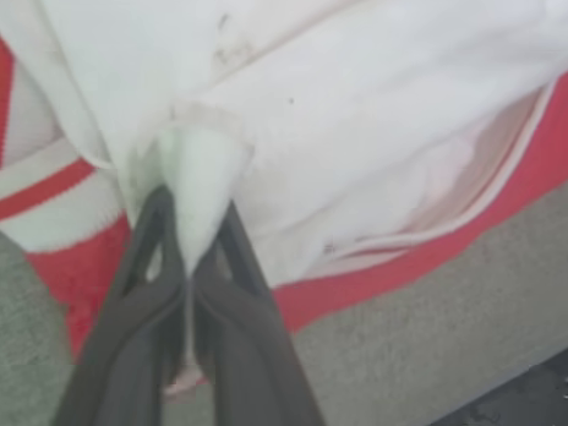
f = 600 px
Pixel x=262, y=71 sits 10.9 centimeters from the camera.
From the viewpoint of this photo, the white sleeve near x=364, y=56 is 11.0 centimeters away.
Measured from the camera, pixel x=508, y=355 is 18.3 centimeters away.
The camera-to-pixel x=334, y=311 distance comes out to 14.4 centimeters.
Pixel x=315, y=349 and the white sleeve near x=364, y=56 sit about 7.2 centimeters from each other.
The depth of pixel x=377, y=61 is 11.1 centimeters.
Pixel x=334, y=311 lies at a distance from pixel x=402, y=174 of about 3.7 centimeters.
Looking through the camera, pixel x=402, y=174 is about 12.7 centimeters away.
